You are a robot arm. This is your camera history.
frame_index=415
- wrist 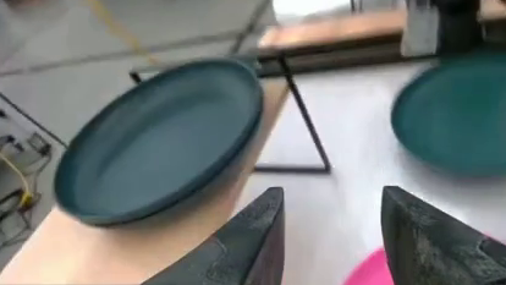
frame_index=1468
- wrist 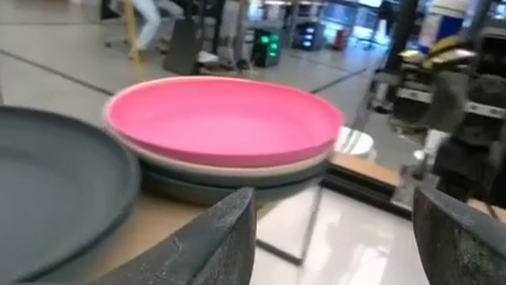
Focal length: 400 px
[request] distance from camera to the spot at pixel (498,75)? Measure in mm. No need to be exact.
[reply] ~386 millimetres
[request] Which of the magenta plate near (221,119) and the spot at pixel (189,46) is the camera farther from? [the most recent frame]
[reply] the spot at pixel (189,46)
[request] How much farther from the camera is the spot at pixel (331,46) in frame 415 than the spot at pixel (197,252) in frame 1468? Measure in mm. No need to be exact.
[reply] 584 millimetres
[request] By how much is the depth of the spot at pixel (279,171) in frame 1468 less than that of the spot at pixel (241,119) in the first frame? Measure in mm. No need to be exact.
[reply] 61 millimetres
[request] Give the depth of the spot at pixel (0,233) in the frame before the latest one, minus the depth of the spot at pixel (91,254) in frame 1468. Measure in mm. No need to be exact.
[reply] 2098 millimetres
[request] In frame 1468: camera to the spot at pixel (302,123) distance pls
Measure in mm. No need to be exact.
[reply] ~368 millimetres
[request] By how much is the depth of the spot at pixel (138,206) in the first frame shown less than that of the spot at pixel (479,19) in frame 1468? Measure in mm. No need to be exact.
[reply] 481 millimetres
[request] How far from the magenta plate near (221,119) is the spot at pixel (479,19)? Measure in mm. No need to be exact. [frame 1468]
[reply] ~698 millimetres
